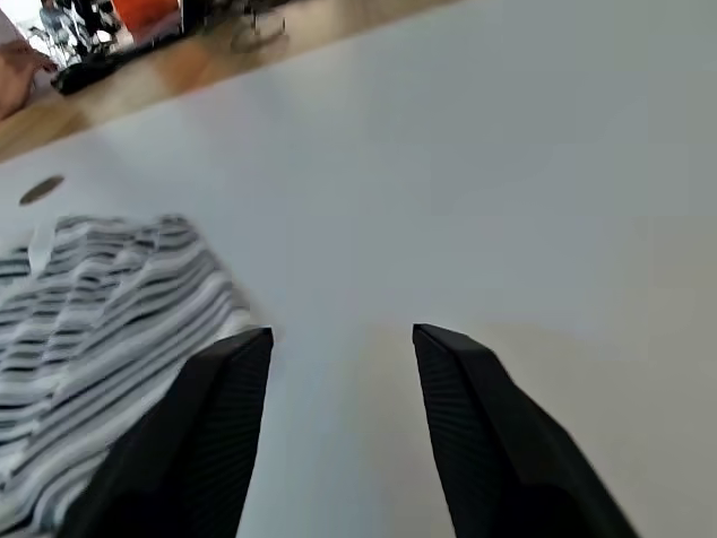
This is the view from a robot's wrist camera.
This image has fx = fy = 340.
Need depth of the spot at pixel (405, 489) from the camera. No need to be exact. 0.10 m.
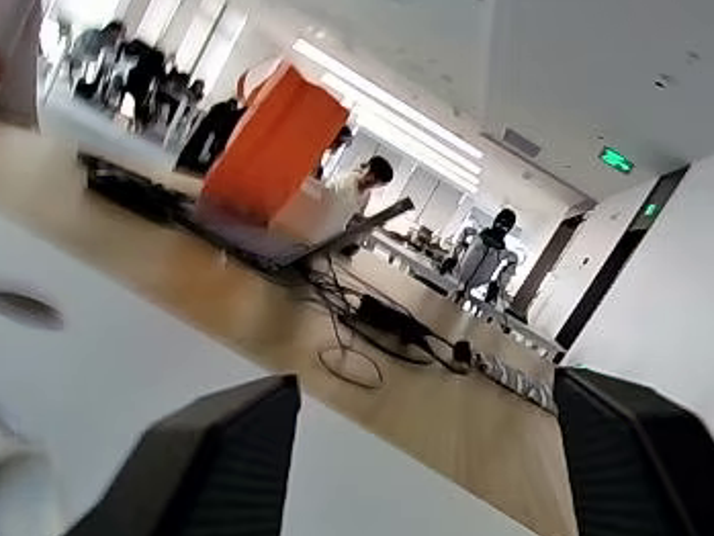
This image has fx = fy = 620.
Need depth of the spot at pixel (279, 144) from the camera. No need to be exact. 1.14 m.
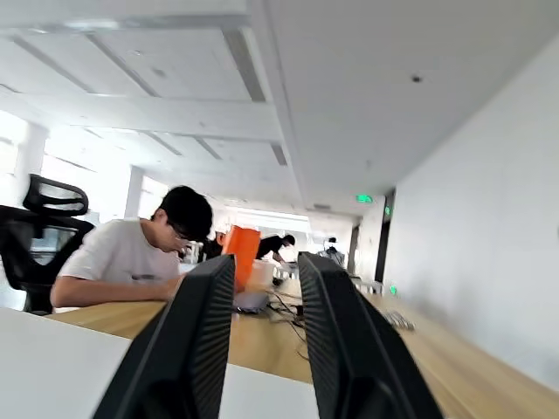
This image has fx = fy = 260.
Need depth of the spot at pixel (311, 358) from the camera. No need to be exact. 0.08 m.
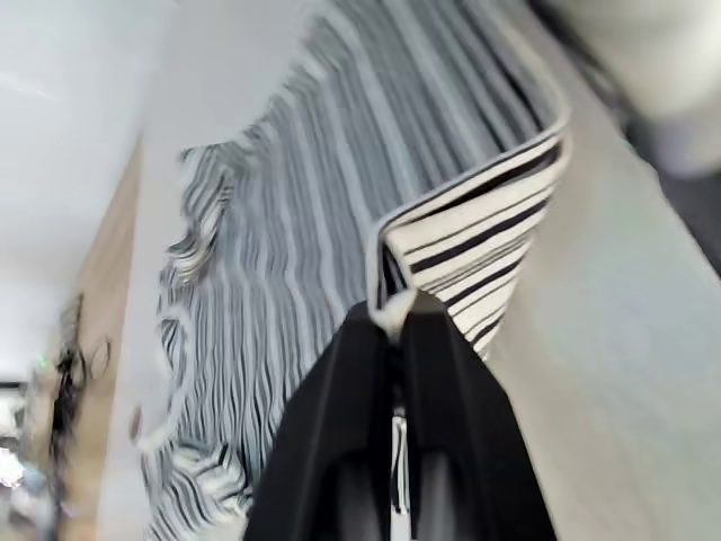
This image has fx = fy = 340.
Need depth of the spot at pixel (304, 398) from the camera. No need to be exact. 0.06 m.
